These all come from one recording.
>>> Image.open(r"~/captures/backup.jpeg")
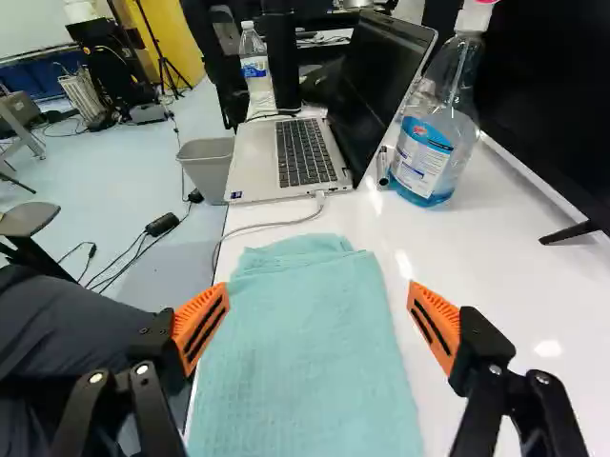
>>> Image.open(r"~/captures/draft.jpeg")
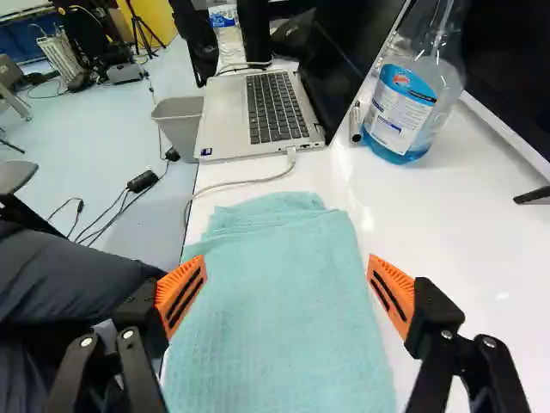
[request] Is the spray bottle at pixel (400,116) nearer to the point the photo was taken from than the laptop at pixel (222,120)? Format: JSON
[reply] {"value": true}
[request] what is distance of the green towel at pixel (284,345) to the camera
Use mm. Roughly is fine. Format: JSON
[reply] {"value_mm": 187}
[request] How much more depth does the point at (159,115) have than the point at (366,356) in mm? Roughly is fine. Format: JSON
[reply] {"value_mm": 1127}
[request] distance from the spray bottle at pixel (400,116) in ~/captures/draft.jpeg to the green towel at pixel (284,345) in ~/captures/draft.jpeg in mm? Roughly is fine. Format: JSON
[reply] {"value_mm": 307}
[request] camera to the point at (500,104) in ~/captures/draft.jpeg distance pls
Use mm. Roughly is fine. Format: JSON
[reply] {"value_mm": 309}
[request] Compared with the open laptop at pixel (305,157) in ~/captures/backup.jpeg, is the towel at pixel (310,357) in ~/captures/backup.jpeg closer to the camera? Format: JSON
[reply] {"value": true}
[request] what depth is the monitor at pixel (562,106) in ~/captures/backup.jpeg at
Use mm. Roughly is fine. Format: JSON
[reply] {"value_mm": 291}
